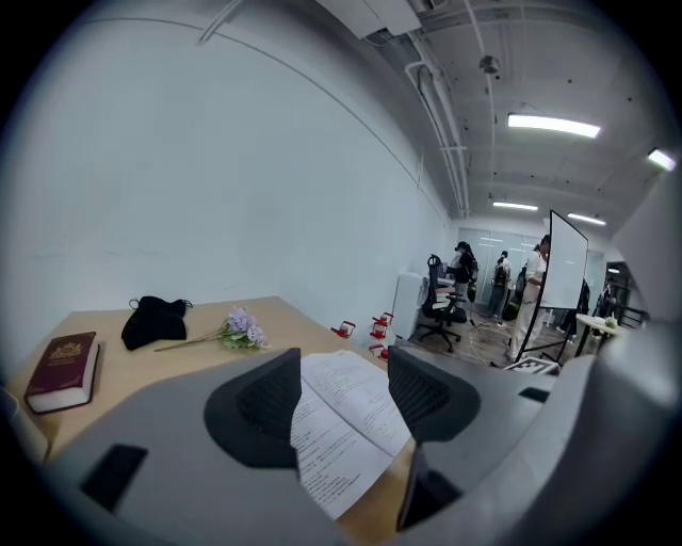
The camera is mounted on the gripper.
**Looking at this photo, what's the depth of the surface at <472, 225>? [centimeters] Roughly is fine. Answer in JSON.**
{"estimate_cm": 428}

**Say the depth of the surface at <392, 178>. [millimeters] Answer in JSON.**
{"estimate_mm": 1519}

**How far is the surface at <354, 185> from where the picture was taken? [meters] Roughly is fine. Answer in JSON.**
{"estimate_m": 1.12}

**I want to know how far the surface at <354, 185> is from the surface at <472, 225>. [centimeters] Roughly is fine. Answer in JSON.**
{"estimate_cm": 520}

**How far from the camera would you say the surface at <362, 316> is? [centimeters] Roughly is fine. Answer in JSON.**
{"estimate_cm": 149}

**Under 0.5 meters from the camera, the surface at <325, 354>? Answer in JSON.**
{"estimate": true}

